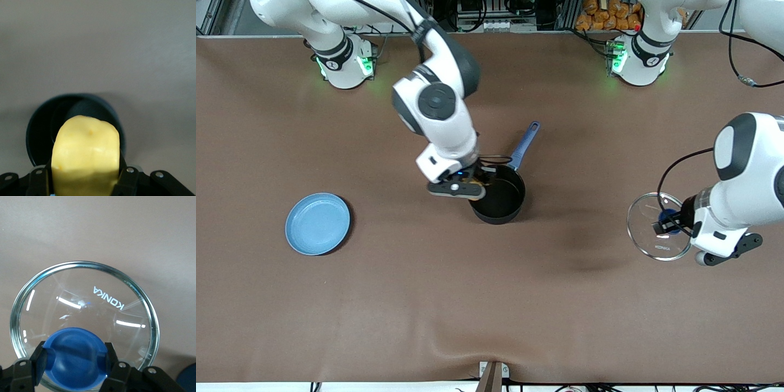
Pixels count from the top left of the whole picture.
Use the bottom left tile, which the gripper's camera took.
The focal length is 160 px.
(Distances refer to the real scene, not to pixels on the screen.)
[request] I want to know how far the spot at pixel (46, 353) is from the spot at pixel (134, 246).
[reply] 302 mm
[request] I want to know how far the spot at pixel (12, 289) is from the spot at pixel (75, 208).
[reply] 240 mm
[request] I want to know how far the spot at pixel (163, 234) is from the spot at pixel (12, 321).
[reply] 344 mm
